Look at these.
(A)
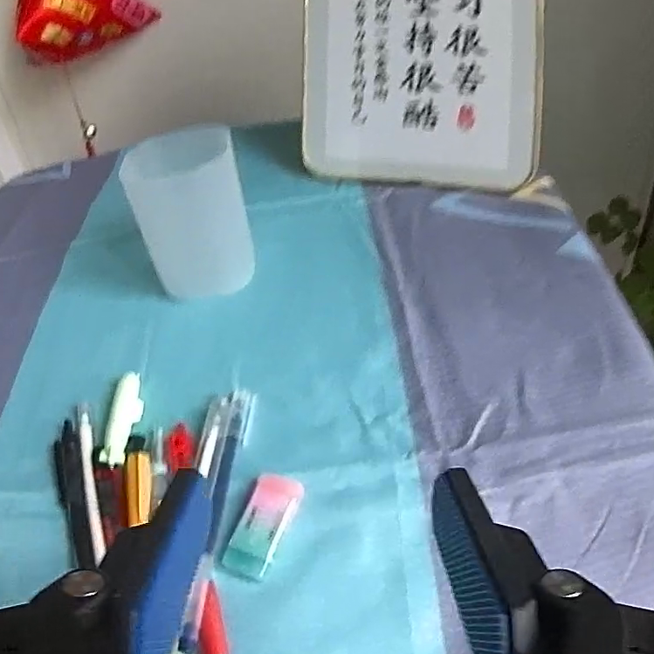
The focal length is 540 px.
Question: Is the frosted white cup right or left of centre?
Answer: Left.

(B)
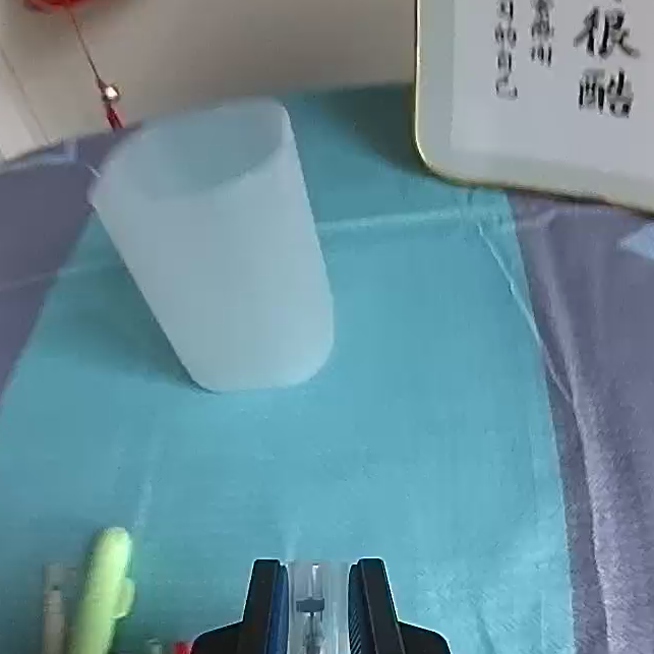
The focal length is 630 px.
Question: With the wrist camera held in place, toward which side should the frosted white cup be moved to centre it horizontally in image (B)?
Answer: Right.

